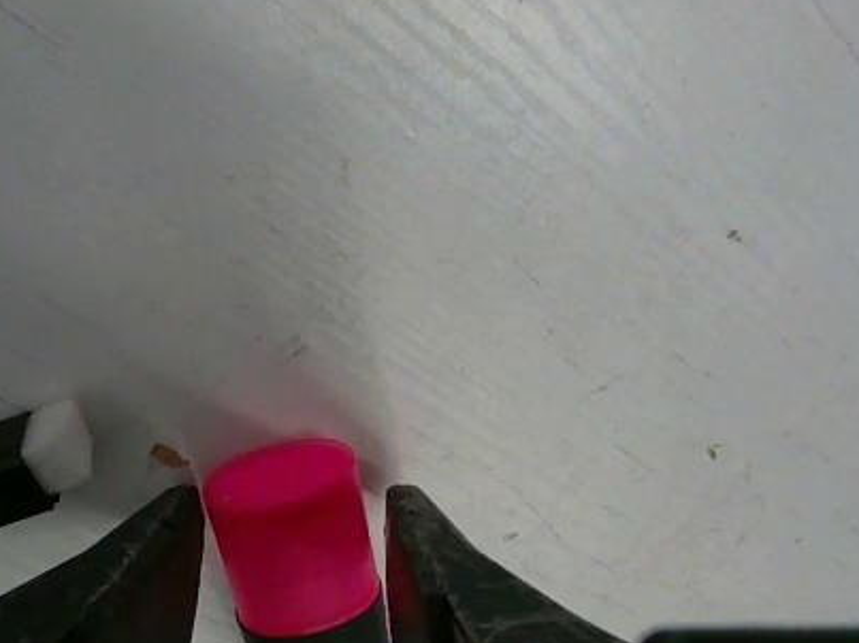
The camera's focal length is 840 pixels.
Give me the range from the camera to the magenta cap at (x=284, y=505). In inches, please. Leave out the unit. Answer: 5.4
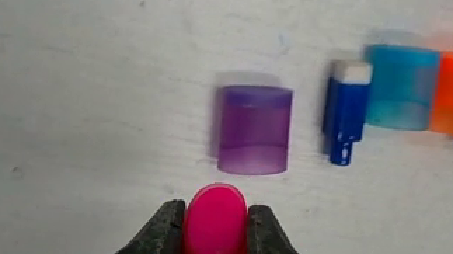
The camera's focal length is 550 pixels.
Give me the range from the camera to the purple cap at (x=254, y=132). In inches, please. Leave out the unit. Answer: 7.8
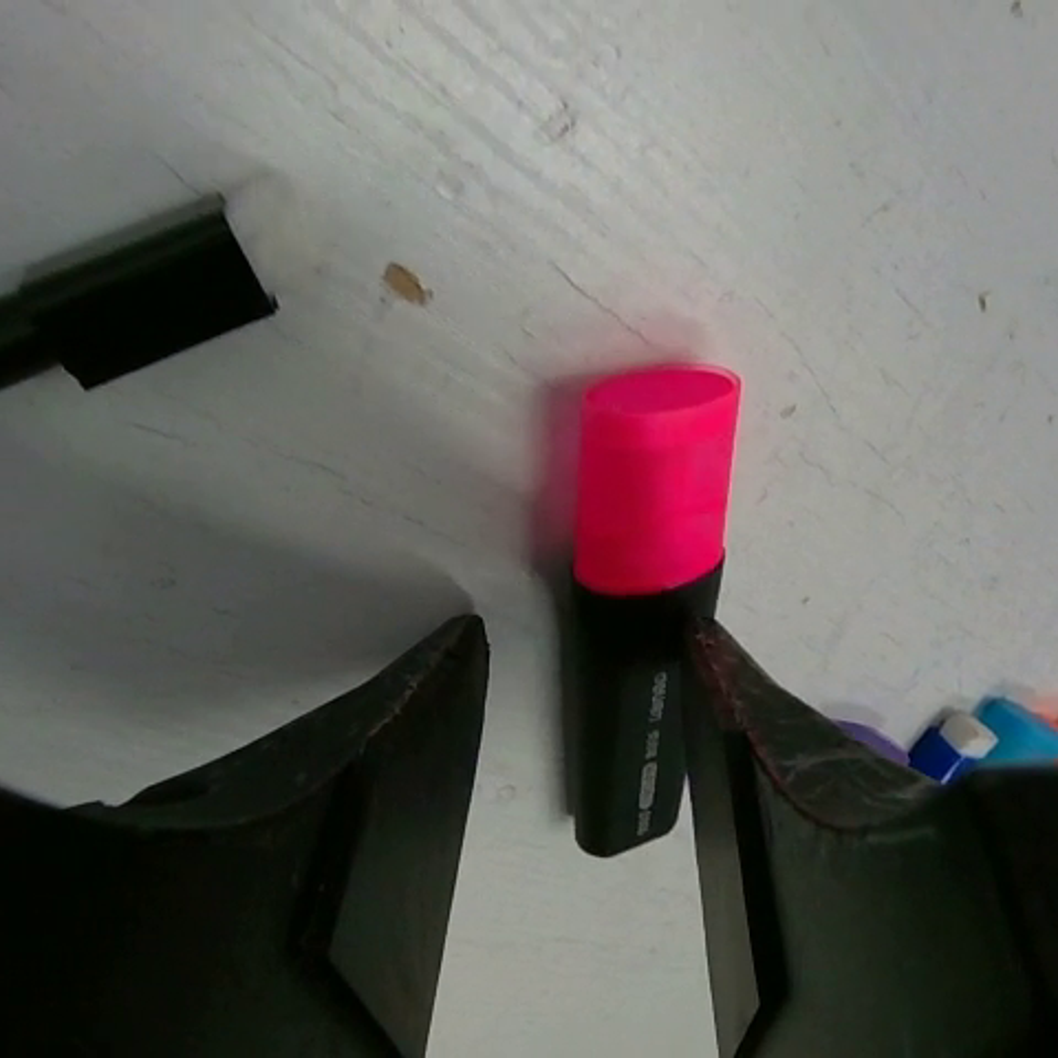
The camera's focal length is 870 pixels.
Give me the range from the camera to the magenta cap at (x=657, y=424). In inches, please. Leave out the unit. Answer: 4.8
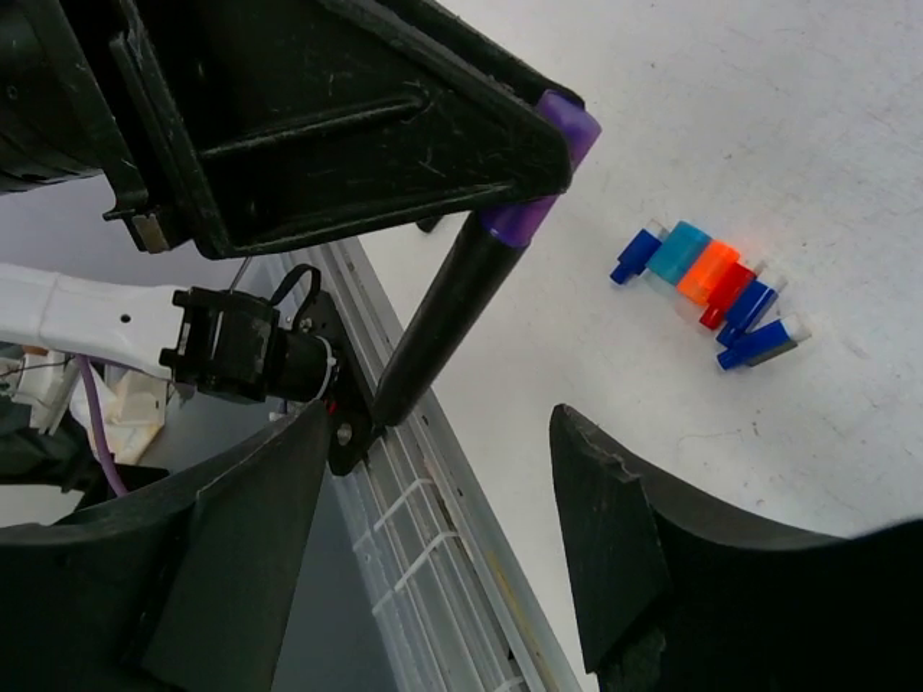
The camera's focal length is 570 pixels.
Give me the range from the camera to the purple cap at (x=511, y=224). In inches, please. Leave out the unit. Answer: 5.3
